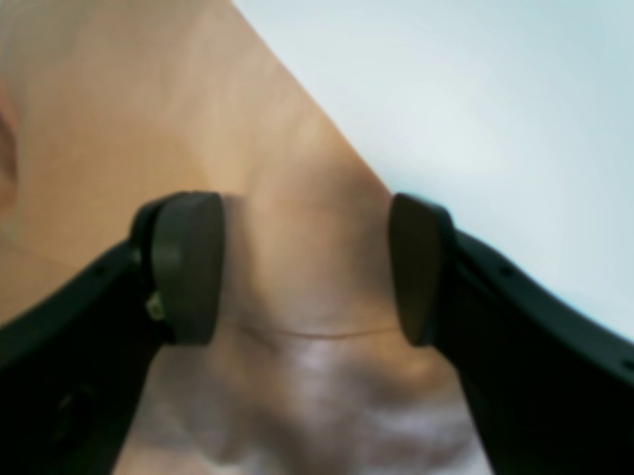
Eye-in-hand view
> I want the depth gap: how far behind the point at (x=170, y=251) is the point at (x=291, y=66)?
5.7 cm
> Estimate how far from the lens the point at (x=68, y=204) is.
12.3 cm
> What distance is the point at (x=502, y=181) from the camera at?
11.9 cm
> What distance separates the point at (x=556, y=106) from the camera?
12.1 cm
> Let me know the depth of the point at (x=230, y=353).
11.9 cm
